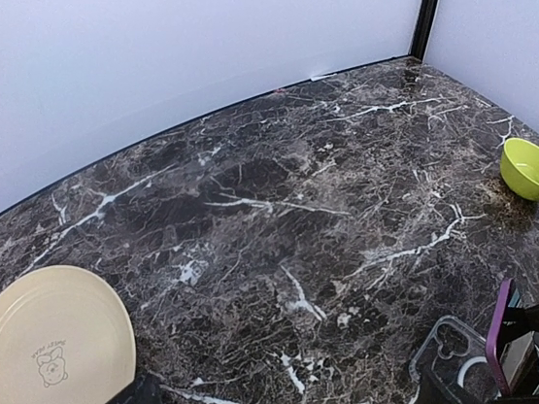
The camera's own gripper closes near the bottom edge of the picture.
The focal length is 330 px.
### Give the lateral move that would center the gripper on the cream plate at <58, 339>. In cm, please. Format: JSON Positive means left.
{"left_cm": 22.3}

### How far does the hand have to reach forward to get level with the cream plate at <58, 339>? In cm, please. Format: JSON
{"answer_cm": 12.8}

